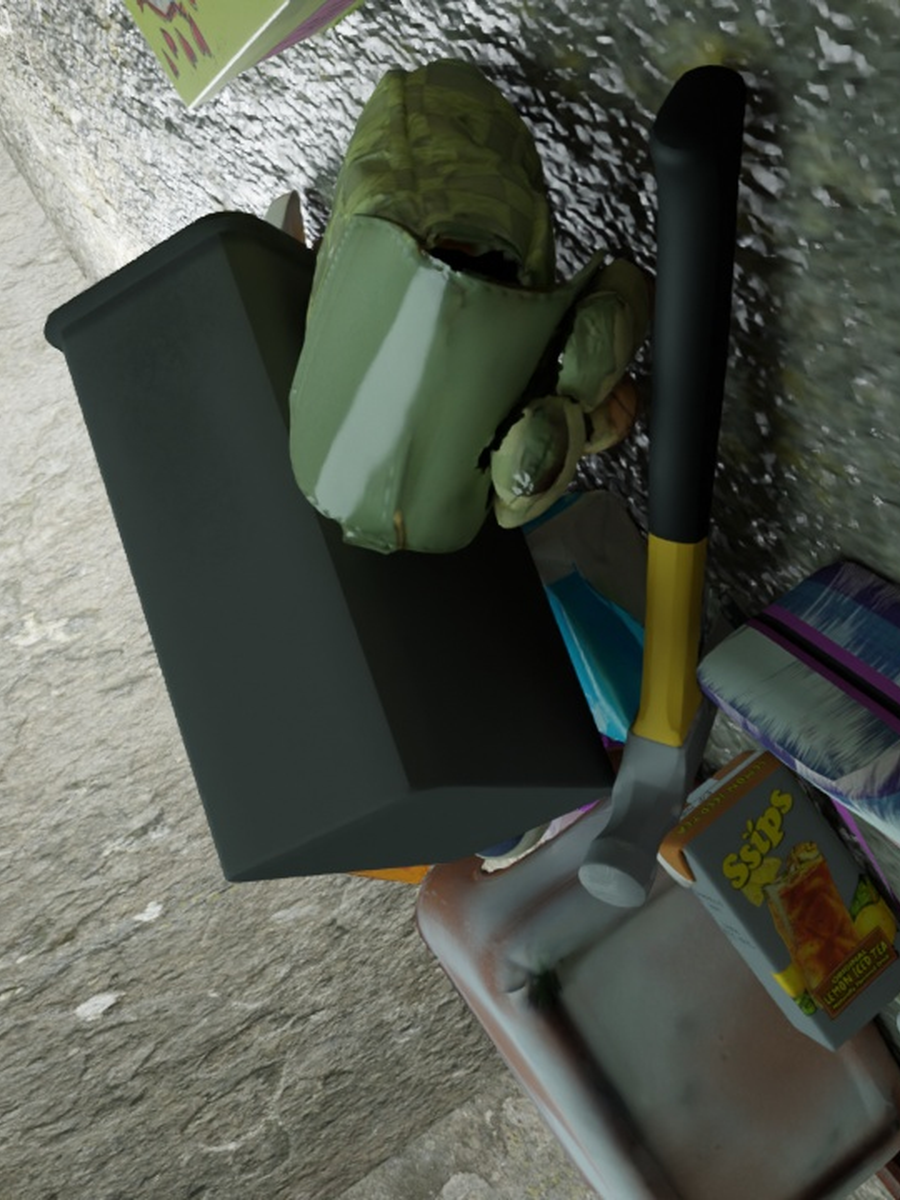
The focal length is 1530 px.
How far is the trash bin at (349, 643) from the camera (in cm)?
60.3
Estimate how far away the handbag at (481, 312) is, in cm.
51.4
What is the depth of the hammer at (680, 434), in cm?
51.8
